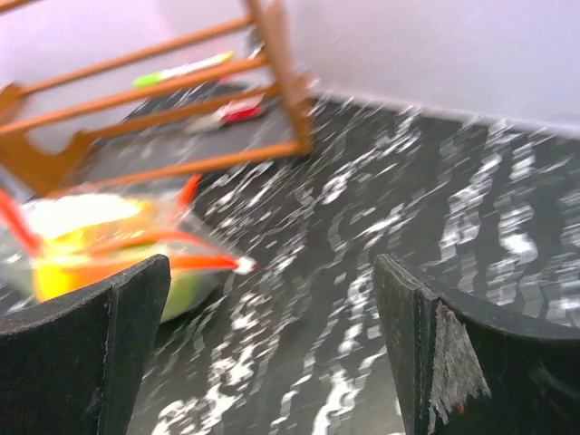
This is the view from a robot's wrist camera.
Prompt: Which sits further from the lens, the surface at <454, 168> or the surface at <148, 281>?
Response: the surface at <454, 168>

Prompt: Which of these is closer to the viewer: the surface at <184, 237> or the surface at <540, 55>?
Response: the surface at <184, 237>

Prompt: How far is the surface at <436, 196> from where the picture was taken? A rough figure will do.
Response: 16 inches

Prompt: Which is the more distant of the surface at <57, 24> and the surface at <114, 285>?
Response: the surface at <57, 24>

